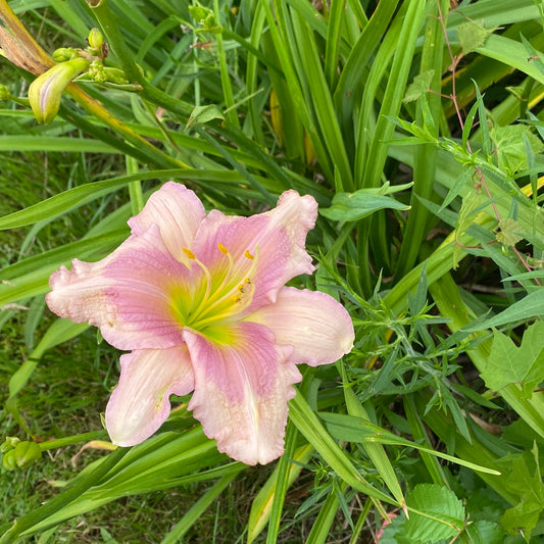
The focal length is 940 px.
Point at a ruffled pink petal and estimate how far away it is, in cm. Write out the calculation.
Position in the image: (243, 391)
Endpoints: (231, 326), (256, 462)
Size in the image = √((256 − 231)² + (462 − 326)²) = 138 px
Actual size ≈ 6.8 cm
Depth = focal length × actual size / size in the image = 940 × 6.8 / 138 = 46.3 cm
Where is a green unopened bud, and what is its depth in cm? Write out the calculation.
Position in the image: (53, 88)
Endpoints: (34, 114), (78, 57)
Size in the image = √((78 − 34)² + (114 − 57)²) = 72 px
Actual size ≈ 3.0 cm
Depth = focal length × actual size / size in the image = 940 × 3.0 / 72 = 39.2 cm
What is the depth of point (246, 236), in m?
0.488
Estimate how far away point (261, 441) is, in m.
0.454
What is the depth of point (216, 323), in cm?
49.1
